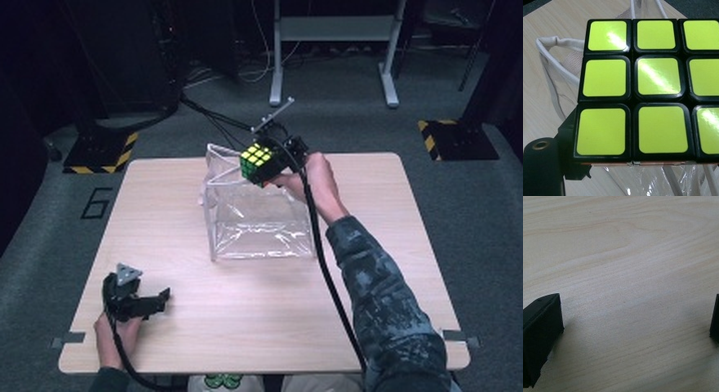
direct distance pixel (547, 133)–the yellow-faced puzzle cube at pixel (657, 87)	12.1 inches
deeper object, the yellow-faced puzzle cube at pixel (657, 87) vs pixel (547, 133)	pixel (547, 133)
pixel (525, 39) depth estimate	16.3 inches
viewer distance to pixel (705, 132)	2.5 inches
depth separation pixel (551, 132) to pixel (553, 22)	3.7 inches
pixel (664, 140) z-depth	2.5 inches
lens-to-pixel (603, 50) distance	3.2 inches
